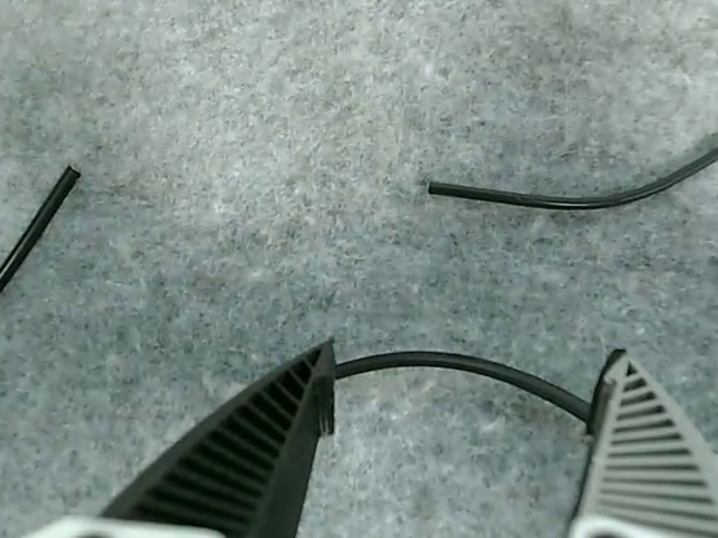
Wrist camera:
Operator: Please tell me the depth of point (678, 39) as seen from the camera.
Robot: I'd estimate 18.4 centimeters.
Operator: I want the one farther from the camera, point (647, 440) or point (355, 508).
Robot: Point (355, 508) is the more distant one.
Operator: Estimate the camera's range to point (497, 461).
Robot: 15.8 centimeters, roughly.
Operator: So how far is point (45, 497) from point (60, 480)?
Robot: That's roughly 0.6 centimeters.
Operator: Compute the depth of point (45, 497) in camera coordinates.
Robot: About 17.1 centimeters from the camera.
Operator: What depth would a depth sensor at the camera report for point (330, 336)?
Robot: Maybe 17.3 centimeters.
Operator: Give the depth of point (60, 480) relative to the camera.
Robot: About 17.1 centimeters from the camera.
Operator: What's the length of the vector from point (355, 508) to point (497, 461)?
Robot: roughly 4.1 centimeters
